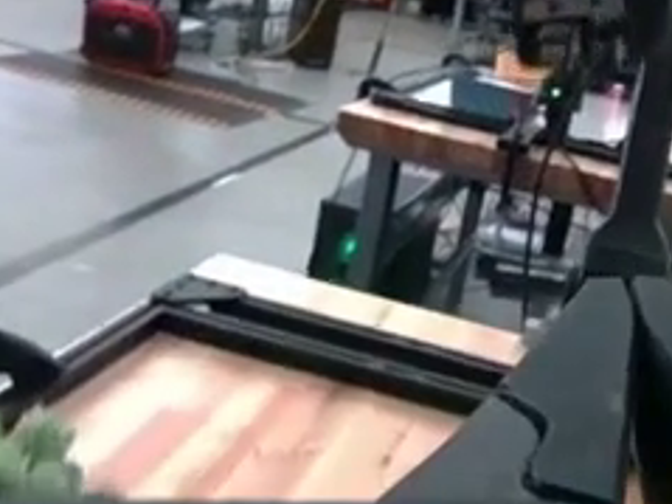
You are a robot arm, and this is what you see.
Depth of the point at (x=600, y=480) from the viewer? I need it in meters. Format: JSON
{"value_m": 0.061}
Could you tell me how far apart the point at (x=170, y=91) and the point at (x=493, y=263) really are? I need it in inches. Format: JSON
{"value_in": 114.5}
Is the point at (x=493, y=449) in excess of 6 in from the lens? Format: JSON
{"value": false}
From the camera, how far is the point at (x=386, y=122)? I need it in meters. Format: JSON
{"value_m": 1.812}
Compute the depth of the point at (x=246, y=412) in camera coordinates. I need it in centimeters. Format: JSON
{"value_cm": 72.7}
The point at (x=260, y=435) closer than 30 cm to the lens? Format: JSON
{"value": false}
